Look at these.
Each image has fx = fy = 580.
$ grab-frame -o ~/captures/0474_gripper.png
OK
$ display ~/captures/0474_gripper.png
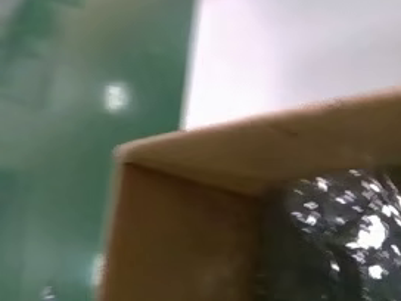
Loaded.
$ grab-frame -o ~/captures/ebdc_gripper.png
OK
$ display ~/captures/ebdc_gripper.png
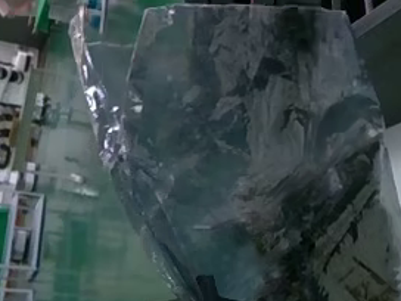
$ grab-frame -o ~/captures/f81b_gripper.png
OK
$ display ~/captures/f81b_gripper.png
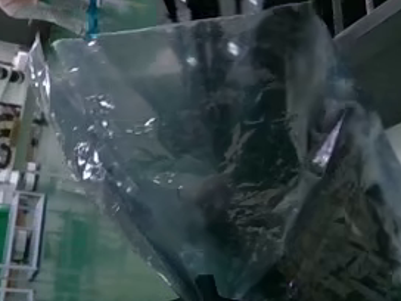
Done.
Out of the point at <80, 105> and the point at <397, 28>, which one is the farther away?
The point at <397, 28> is farther.
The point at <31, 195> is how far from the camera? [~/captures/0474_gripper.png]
It's roughly 2.64 m from the lens.
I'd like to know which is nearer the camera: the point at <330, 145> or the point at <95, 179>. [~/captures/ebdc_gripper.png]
The point at <330, 145> is closer to the camera.
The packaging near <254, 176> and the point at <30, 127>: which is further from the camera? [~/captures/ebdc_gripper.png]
The farther one is the point at <30, 127>.
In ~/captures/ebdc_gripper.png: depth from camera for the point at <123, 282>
3.73 m from the camera.
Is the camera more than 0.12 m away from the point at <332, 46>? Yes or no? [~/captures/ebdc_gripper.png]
Yes.
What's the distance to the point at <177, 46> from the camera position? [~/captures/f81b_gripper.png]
About 0.19 m from the camera.
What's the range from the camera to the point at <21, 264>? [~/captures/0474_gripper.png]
Somewhere near 2.53 m.
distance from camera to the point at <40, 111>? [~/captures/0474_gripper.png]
The camera is 2.79 m from the point at <40, 111>.
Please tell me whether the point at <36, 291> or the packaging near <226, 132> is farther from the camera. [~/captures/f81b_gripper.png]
That would be the point at <36, 291>.
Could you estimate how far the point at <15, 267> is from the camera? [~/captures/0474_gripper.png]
Close to 2.57 m.
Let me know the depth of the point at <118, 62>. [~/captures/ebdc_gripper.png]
Its depth is about 0.20 m.
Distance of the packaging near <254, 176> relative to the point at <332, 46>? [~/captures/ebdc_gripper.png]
Approximately 0.06 m.
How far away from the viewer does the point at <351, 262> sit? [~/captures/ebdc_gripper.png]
It's about 0.21 m away.
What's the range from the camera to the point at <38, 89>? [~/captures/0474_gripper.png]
I'd say 2.88 m.
